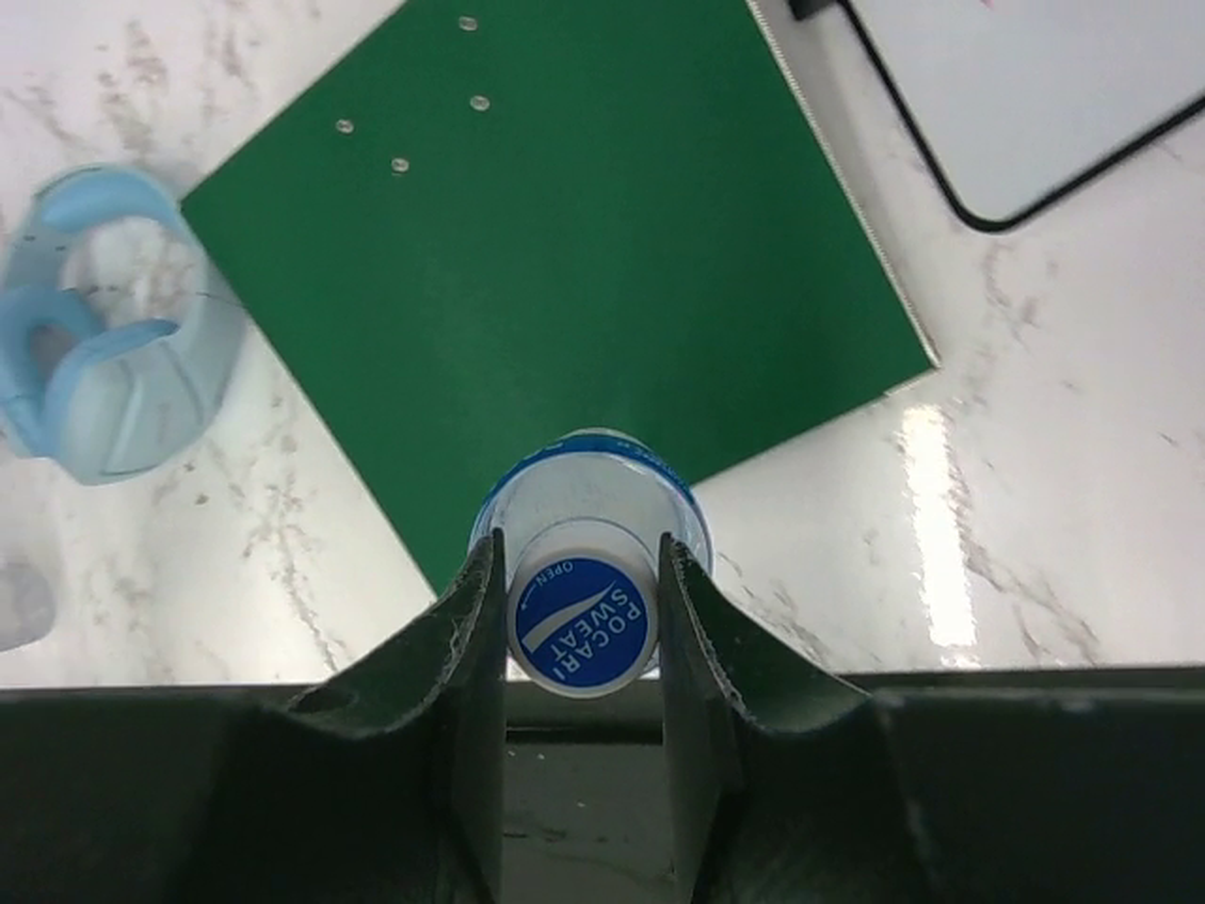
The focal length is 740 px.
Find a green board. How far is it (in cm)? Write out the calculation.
Pixel: (612, 236)
Edges: (297, 378), (803, 116)
Apparent size = sqrt((803 - 297)^2 + (378 - 116)^2) = 570 px
Physical size ≈ 30.7 cm
Distance from the camera = focal length * physical size / apparent size = 740 * 30.7 / 570 = 39.9 cm
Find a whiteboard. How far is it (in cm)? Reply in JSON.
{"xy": [1023, 93], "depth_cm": 28.1}
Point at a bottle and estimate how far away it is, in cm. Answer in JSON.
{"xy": [595, 582], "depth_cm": 13.1}
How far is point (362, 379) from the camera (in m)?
0.42
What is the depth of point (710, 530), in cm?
40.5
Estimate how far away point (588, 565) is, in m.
0.13
